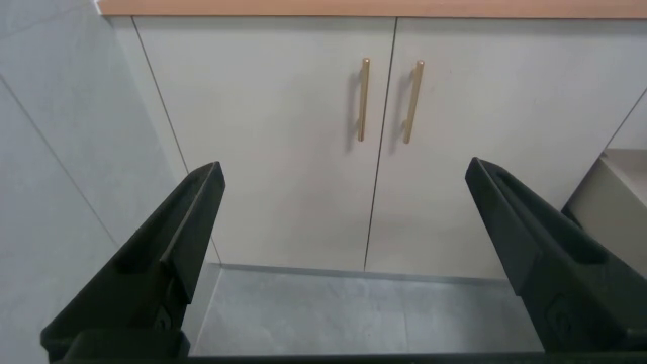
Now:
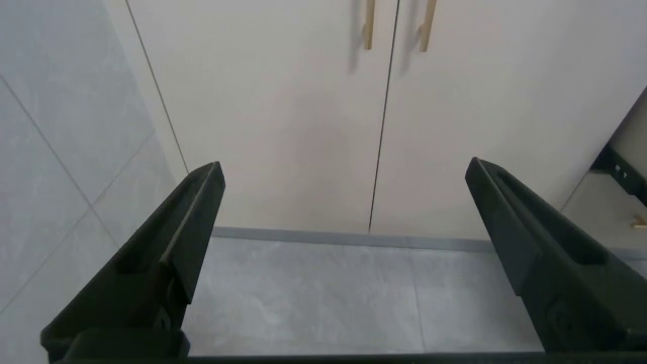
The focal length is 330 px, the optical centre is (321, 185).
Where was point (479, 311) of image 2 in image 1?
[461, 340]
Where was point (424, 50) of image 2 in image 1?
[406, 142]
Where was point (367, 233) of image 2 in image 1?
[363, 270]
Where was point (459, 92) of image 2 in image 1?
[438, 167]
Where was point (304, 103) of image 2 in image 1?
[307, 173]
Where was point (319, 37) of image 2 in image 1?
[320, 127]
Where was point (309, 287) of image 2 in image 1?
[311, 317]
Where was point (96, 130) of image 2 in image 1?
[134, 206]
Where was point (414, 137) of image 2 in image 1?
[402, 199]
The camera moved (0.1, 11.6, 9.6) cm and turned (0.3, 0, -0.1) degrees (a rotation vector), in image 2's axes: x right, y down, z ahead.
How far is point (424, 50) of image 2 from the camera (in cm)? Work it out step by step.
In image 1: (406, 142)
Lens distortion: small
Corrected for the turn = (406, 142) rotated by (-0.3, 0, 0.1) degrees = (406, 144)
Disparity in y = 144 − 50 = 94 px
Pixels from centre = 144 − 185 = -41 px
Depth = (focal length × move down − pixels from centre × move ahead) ÷ disparity = (330 × 11.6 − (-41) × 9.6) ÷ 94 = (3828 − (-393.6)) ÷ 94 = 4221.6 ÷ 94 = 44.9 cm
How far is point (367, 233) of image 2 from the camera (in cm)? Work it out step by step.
In image 1: (363, 270)
Lens distortion: small
Corrected for the turn = (363, 270) rotated by (-0.3, 0, 0.1) degrees = (363, 272)
Disparity in y = 272 − 233 = 39 px
Pixels from centre = 272 − 185 = 87 px
Depth = (focal length × move down − pixels from centre × move ahead) ÷ disparity = (330 × 11.6 − 87 × 9.6) ÷ 39 = (3828 − 835.2) ÷ 39 = 2992.8 ÷ 39 = 76.7 cm
